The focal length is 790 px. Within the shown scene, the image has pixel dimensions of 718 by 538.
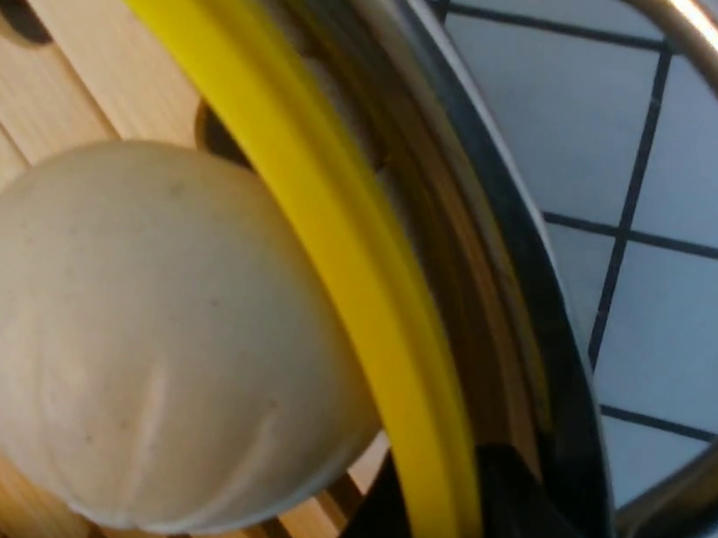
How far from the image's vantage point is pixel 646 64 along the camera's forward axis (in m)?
0.16

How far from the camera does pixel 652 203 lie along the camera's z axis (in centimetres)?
15.8

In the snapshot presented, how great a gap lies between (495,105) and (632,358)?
0.06 metres

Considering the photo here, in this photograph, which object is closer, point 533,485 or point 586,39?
point 533,485

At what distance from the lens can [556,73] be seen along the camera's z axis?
162 millimetres

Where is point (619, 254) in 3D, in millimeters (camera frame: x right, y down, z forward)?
(54, -3, 162)

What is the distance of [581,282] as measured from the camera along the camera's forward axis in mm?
164

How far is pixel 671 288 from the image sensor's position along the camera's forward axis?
0.16 metres

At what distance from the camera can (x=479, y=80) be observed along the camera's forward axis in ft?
0.55

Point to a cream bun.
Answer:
[143,338]

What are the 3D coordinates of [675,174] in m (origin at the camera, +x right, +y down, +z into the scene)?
(0.064, -0.019, 0.157)

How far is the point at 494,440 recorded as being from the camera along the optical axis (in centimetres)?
11.0

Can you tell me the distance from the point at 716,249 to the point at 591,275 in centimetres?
2.5

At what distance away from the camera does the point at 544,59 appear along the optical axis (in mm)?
162

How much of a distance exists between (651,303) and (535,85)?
0.168 ft

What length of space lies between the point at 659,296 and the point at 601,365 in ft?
0.06
